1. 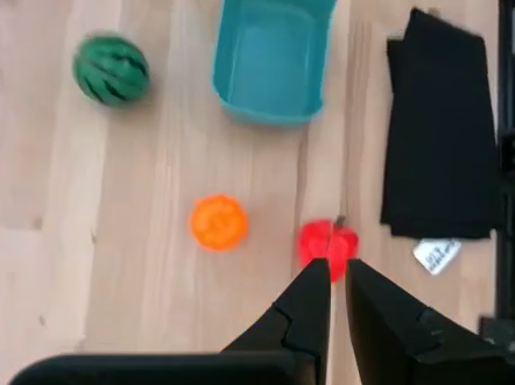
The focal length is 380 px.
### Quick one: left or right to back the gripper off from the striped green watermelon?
Right

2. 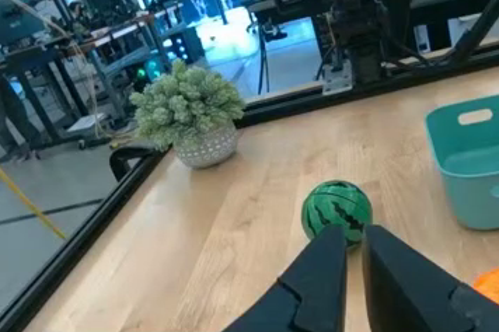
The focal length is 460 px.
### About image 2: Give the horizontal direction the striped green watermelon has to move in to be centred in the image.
Left

